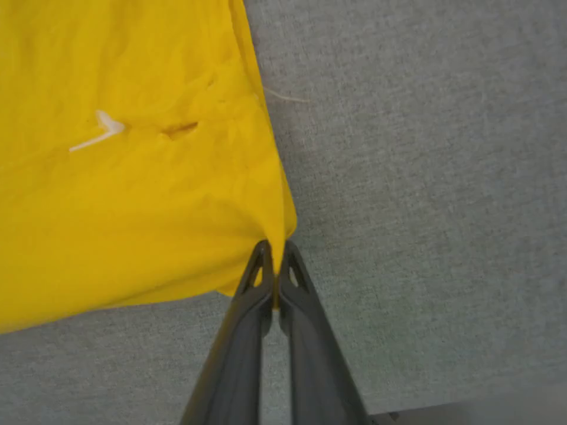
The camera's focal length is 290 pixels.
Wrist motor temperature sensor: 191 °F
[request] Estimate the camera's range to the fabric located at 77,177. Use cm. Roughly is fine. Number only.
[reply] 13
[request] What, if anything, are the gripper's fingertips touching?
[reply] The edge of the yellow cloth
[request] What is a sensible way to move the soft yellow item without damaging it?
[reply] Pinch it firmly by an edge and lift slowly so it doesn't snag or tear.
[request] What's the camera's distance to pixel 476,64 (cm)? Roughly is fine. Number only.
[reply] 12
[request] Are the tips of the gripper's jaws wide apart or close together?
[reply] Close together
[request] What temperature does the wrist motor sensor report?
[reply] 191 °F
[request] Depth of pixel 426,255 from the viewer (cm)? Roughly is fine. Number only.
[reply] 12
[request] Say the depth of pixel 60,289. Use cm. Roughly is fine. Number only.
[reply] 13
